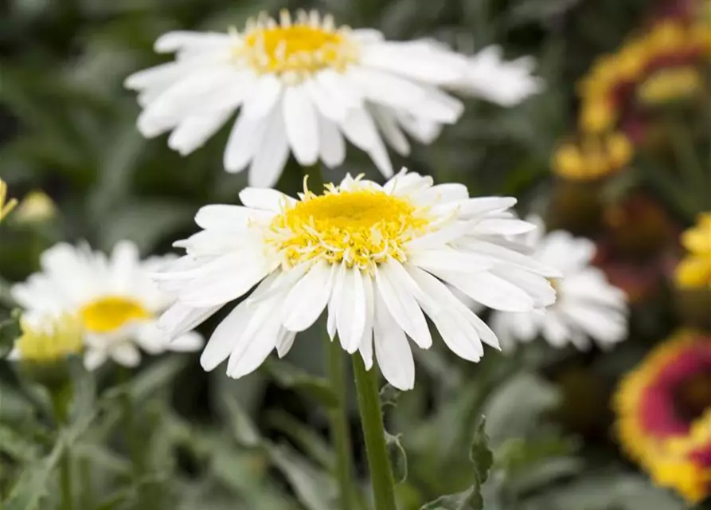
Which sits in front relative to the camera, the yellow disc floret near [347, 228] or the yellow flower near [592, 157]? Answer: the yellow disc floret
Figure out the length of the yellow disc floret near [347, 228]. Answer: 1.2 inches
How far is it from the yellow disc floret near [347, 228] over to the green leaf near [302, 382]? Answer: 2.3 inches
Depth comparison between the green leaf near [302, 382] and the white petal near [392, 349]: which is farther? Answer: the green leaf
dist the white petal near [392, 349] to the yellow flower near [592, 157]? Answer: 11.9 inches
